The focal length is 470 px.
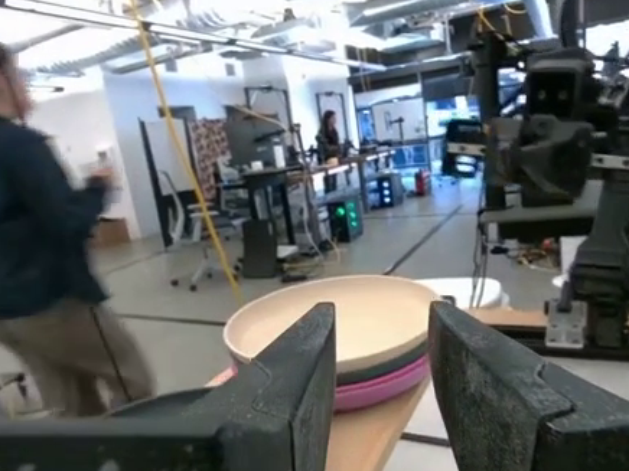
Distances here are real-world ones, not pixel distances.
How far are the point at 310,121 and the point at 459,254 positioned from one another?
8.484ft

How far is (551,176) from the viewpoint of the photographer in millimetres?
371

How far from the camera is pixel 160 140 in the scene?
5740 mm

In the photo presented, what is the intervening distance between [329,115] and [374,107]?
53.8 centimetres

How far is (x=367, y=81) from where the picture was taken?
555.1 cm

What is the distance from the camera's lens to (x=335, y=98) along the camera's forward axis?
5549mm

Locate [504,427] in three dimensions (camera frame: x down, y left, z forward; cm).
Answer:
(2.9, -2.8, 6.7)

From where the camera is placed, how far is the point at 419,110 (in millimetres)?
5452

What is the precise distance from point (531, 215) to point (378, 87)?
4882 millimetres

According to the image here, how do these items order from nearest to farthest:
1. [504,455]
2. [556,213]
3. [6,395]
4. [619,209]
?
[504,455] → [619,209] → [556,213] → [6,395]

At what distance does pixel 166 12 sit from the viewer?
485.5 centimetres

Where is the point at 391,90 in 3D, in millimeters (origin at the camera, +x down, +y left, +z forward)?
(-1724, -923, 5521)

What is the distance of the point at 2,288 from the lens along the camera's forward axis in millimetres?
1308

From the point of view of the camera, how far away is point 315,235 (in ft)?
15.726

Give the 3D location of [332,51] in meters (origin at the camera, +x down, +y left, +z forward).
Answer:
(-2.149, -0.220, 5.478)

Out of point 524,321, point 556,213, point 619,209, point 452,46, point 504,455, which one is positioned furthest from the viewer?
point 452,46

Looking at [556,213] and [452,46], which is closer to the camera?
[556,213]

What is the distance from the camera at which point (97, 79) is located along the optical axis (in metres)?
6.099

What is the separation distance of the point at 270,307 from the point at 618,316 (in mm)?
499

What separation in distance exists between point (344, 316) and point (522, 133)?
0.788ft

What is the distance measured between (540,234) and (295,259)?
12.157 ft

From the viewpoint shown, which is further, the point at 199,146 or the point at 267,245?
the point at 199,146

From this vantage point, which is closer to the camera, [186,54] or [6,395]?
[6,395]
